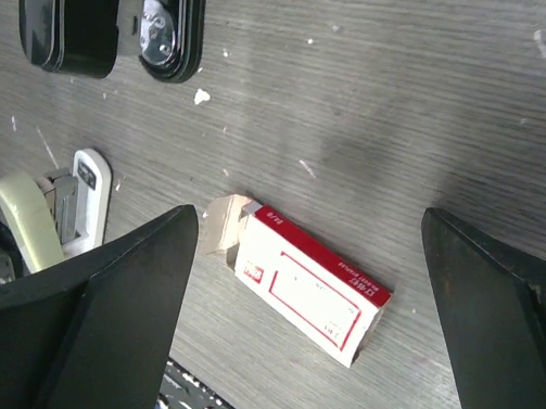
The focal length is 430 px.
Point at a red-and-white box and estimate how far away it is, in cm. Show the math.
Location: (312, 285)
Opposite edges: (208, 215), (371, 331)
Apparent size = √((371 - 208)² + (331 - 215)²) = 200 px
Real size ≈ 9.0 cm
Distance from the camera = focal length × real size / apparent size = 430 × 9.0 / 200 = 19.4 cm
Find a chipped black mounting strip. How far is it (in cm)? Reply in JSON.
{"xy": [186, 398], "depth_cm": 29.4}
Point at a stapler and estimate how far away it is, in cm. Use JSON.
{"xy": [55, 212], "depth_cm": 25.5}
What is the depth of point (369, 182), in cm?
16.1
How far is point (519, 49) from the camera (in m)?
0.12
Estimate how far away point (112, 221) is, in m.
0.28
